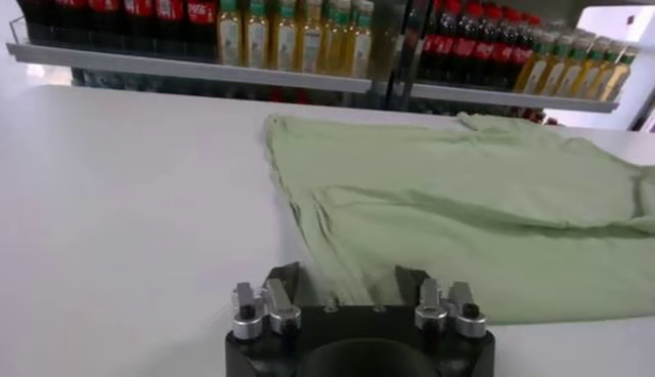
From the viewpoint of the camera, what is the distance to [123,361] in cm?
16.7

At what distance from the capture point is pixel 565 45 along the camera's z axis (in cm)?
109.0

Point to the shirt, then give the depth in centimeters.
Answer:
[461,194], 36.0 centimeters

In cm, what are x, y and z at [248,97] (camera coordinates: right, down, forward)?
(-26.7, -32.3, 113.5)

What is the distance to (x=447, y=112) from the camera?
1295 mm

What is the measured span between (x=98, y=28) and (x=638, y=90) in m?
2.550

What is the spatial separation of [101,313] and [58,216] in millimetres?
103

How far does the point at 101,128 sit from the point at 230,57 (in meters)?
0.609

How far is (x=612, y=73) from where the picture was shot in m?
1.182

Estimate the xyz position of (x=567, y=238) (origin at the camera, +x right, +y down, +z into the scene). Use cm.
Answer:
(23.0, 4.2, 32.1)

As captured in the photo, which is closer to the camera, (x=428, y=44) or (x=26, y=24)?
(x=26, y=24)

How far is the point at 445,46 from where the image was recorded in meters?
1.009

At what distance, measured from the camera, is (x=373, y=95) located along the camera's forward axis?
0.995 meters

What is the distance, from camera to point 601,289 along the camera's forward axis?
0.870 ft

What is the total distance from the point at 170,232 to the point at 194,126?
189mm

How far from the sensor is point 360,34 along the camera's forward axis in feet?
3.073

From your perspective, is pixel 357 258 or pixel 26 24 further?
pixel 26 24

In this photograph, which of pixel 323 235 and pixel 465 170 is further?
pixel 465 170
